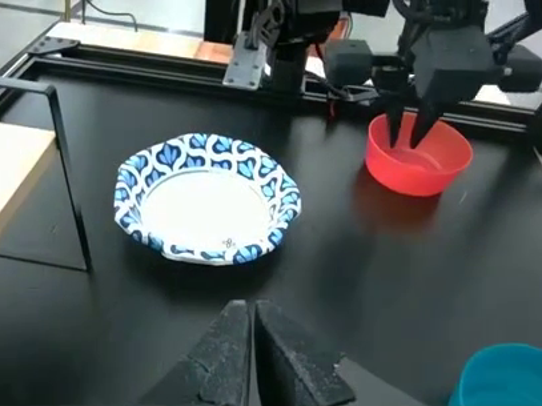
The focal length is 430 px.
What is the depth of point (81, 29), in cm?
75.4
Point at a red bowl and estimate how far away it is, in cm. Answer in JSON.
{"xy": [417, 171], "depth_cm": 49.3}
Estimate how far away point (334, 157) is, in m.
0.563
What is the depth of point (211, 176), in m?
0.502
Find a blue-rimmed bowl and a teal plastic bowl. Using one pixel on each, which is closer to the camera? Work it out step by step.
Blue-rimmed bowl: pixel (207, 195), depth ~ 48.3 cm
Teal plastic bowl: pixel (518, 377), depth ~ 34.6 cm
Depths: 34.6 < 48.3
Closer: teal plastic bowl
